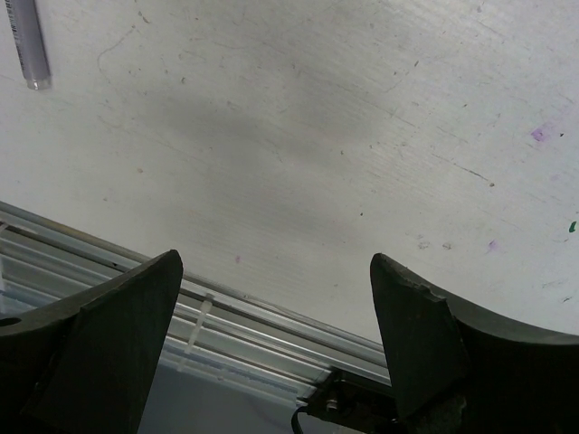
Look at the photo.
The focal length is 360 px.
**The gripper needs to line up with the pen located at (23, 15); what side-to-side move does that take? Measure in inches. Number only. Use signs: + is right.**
-5.1

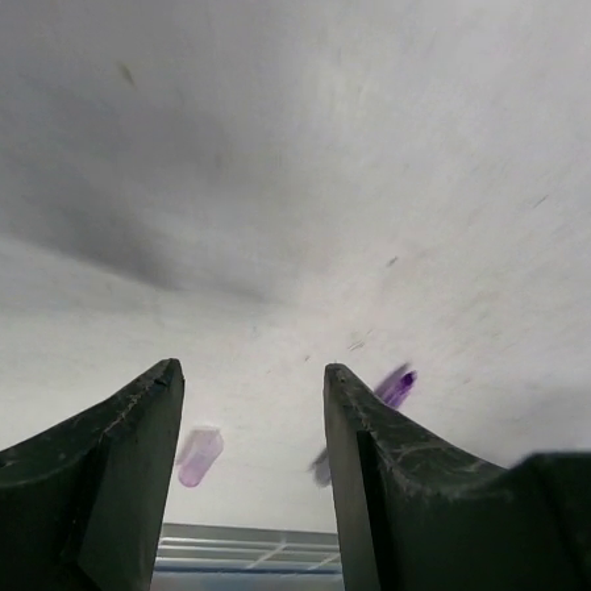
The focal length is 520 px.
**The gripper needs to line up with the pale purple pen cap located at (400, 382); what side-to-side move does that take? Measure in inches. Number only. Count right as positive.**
2.4

